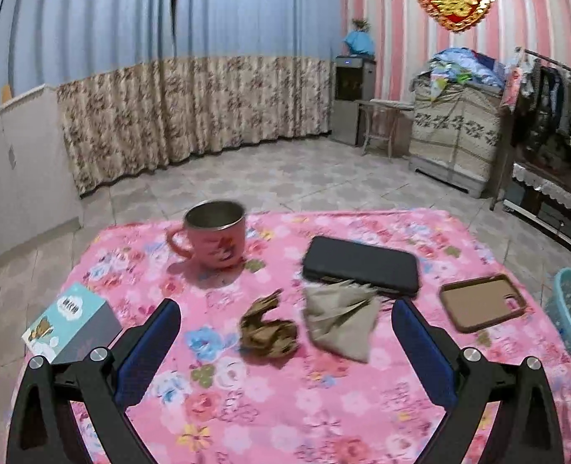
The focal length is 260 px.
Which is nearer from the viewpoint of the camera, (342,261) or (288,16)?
(342,261)

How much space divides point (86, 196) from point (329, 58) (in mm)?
2867

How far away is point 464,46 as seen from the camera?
4.889ft

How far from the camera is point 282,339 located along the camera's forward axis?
23.2 centimetres

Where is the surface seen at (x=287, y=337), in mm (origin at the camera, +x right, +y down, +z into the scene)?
(2, 100, 233)

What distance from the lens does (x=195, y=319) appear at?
25.9cm

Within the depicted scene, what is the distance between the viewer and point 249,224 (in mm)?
415

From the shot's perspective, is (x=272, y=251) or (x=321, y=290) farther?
(x=272, y=251)

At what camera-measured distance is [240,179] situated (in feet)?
5.996

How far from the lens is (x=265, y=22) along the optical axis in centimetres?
190.1

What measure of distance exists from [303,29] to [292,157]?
150.1 cm

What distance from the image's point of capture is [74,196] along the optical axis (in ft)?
4.241

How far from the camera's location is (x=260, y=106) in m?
2.385

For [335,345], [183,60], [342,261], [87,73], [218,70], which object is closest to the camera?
[335,345]

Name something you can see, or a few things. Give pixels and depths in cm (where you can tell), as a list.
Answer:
- black case (362, 265): 31.7 cm
- crumpled brown wrapper (268, 331): 22.1 cm
- crumpled beige paper (340, 322): 24.2 cm
- small box (70, 331)
- pink mug (213, 234): 28.6 cm
- brown phone case (485, 303): 26.1 cm

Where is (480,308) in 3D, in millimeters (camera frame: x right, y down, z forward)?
(252, 101, 255)

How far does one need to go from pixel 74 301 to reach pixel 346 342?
0.289 meters

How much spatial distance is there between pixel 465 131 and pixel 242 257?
6.742 ft
